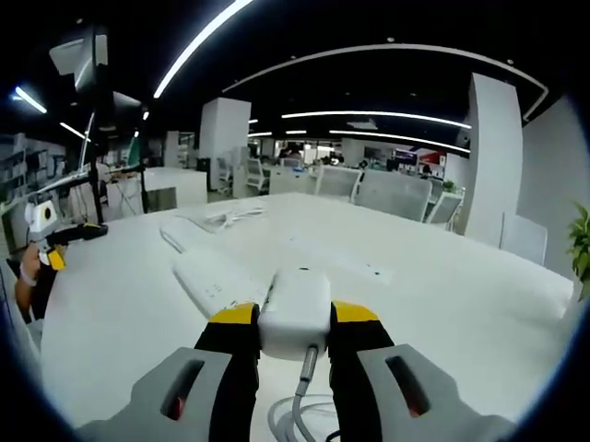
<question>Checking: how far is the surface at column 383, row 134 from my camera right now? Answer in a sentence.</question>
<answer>In camera coordinates, the surface at column 383, row 134 has a depth of 415.4 cm.</answer>
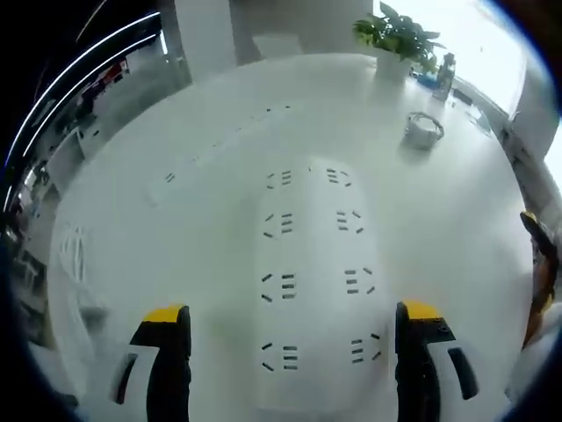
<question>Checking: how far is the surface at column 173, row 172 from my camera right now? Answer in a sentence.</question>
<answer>In camera coordinates, the surface at column 173, row 172 has a depth of 21.9 cm.</answer>
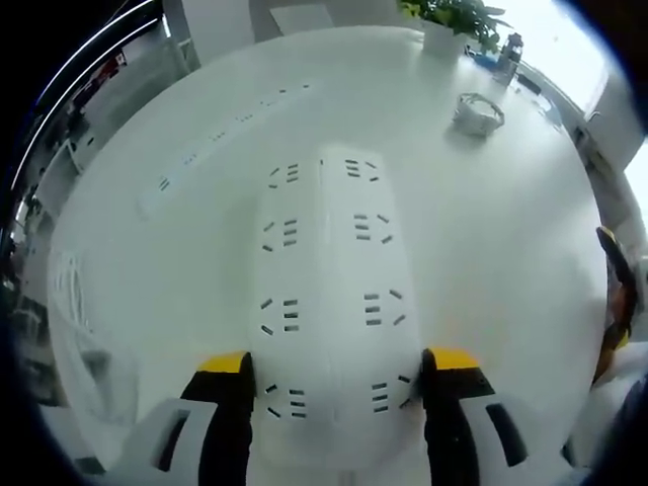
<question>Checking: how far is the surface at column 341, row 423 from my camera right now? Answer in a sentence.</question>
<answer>In camera coordinates, the surface at column 341, row 423 has a depth of 8.4 cm.</answer>
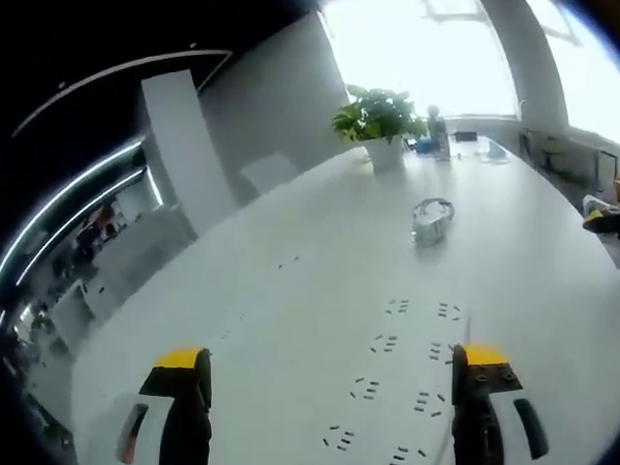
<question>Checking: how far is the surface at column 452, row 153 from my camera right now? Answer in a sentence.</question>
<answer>In camera coordinates, the surface at column 452, row 153 has a depth of 79.0 cm.</answer>
